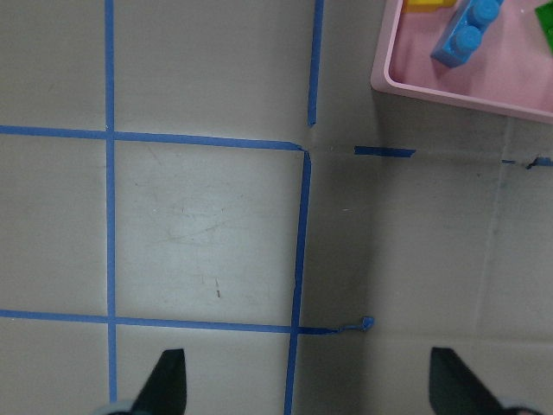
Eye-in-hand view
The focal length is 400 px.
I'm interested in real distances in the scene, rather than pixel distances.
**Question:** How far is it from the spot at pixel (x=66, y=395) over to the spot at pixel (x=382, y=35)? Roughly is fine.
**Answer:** 61 cm.

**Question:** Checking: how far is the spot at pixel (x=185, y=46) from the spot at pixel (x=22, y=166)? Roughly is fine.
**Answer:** 25 cm.

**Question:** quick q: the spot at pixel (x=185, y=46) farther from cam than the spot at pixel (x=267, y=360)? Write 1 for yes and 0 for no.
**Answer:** 0

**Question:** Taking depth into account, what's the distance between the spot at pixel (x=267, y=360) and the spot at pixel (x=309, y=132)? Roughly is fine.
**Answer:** 30 cm.

